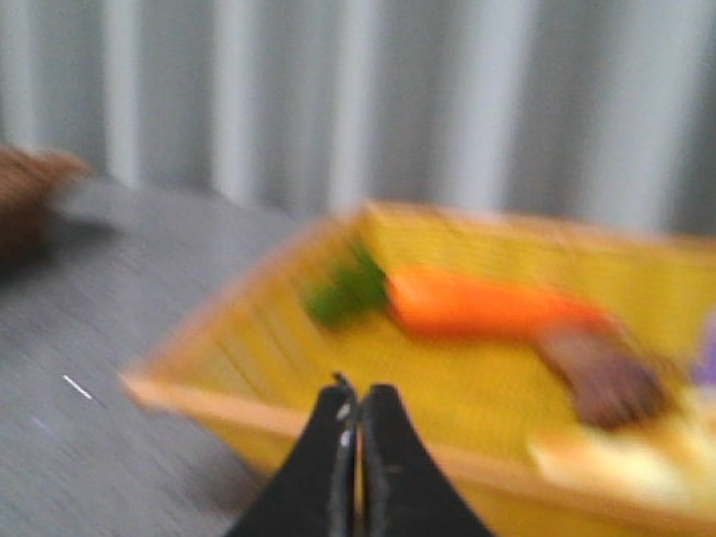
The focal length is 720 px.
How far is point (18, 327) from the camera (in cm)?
47.5
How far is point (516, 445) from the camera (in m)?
0.36
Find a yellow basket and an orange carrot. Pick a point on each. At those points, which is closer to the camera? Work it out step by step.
Yellow basket: pixel (243, 368), depth ≈ 36.0 cm
Orange carrot: pixel (435, 304), depth ≈ 45.0 cm
Depths: 36.0 < 45.0
Closer to the camera: yellow basket
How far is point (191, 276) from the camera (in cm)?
56.6
